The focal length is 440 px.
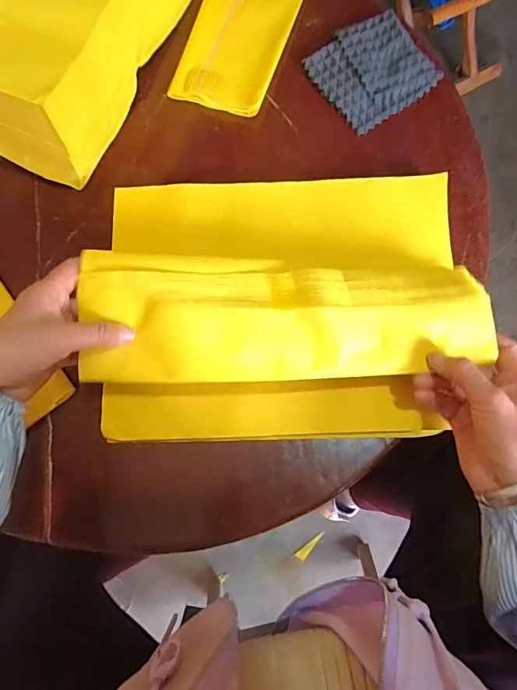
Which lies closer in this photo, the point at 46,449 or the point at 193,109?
the point at 46,449

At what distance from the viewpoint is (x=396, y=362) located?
1.236 feet

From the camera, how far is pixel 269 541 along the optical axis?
87.4cm

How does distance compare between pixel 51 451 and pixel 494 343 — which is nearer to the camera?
pixel 494 343

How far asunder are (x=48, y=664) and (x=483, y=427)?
0.463m

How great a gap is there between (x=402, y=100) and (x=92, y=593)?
2.159 ft

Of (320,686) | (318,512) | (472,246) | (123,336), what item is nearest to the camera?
(320,686)

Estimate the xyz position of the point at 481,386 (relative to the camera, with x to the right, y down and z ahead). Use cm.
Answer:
(17.4, 3.3, 34.0)

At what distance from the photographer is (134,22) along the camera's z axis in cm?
44.3

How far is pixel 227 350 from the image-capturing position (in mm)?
358

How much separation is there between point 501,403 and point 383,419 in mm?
116

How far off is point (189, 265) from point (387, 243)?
0.213 meters

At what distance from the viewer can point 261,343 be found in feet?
1.181

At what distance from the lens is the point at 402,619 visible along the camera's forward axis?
0.822 ft

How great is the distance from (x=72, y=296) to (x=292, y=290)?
0.622 feet

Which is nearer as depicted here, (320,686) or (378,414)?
(320,686)

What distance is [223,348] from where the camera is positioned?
358 mm

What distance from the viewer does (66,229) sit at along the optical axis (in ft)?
1.603

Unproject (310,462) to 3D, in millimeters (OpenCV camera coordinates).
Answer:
(51, 116, 430)

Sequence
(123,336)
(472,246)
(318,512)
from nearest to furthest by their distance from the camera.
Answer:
(123,336) → (472,246) → (318,512)

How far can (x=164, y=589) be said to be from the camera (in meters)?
0.864

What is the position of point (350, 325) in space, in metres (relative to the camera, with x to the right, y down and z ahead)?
(0.079, -0.017, 0.373)

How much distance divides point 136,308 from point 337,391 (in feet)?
0.677
